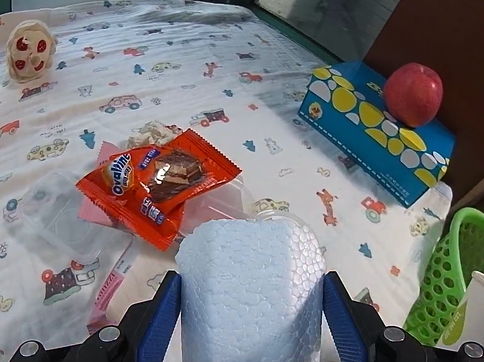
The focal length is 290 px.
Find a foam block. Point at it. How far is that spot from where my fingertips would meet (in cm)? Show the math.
Where the fingertips would meet: pixel (252, 279), depth ~ 13.1 cm
Foam block: pixel (251, 295), depth ~ 10.5 cm
Ahead = object depth - fingertip depth = 10.5 - 13.1 = -2.6 cm
Right of the fingertips ~ 0.0 cm
Down from the fingertips ~ 0.0 cm
Distance = sqrt(ahead**2 + right**2 + down**2) = sqrt((-2.6)**2 + 0.0**2 + 0.0**2) = 2.6 cm
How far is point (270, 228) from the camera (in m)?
0.120
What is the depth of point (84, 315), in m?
0.182
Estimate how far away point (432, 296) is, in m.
0.306
